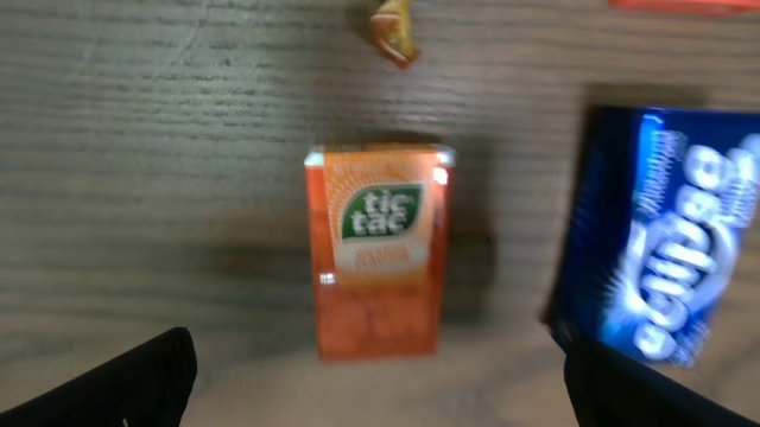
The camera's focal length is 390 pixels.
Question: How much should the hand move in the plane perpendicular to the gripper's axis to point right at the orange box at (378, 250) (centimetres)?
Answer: Right: 0.0 centimeters, up: 2.0 centimeters

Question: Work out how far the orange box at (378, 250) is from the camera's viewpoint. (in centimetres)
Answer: 10.3 centimeters

